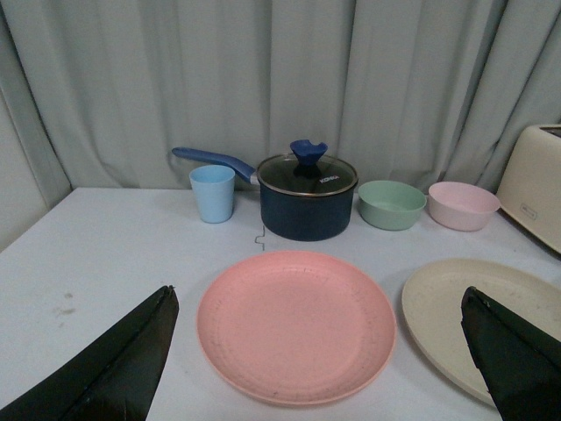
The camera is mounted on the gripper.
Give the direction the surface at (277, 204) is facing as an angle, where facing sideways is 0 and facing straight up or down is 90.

Approximately 8 deg.

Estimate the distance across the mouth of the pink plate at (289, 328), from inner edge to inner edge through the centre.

Approximately 0.213 meters.

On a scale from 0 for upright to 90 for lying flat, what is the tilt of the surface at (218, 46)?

Approximately 5 deg.

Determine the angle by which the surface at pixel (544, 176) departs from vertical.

Approximately 1 deg.

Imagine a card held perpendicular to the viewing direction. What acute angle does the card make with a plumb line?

Approximately 30 deg.

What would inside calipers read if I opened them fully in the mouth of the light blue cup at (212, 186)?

Approximately 0.069 meters.

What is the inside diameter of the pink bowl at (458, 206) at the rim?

Approximately 0.113 meters.

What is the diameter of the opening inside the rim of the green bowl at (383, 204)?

Approximately 0.108 meters.

